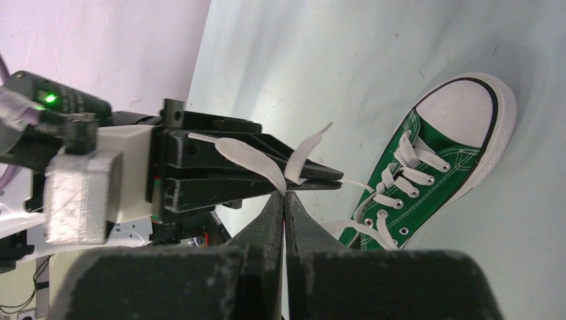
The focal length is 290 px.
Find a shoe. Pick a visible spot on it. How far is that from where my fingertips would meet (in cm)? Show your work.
Where the fingertips would meet: pixel (283, 195), depth ≈ 14.9 cm
Shoe: pixel (441, 156), depth ≈ 24.8 cm
Forward = object depth − fingertip depth = 24.8 − 14.9 = 9.9 cm
Right of the fingertips ≈ 13.6 cm
Down from the fingertips ≈ -2.1 cm
Distance = √(forward² + right² + down²) = √(9.9² + 13.6² + (-2.1)²) = 17.0 cm
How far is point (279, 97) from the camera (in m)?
0.490
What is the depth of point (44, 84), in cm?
18.0
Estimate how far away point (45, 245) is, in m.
0.412
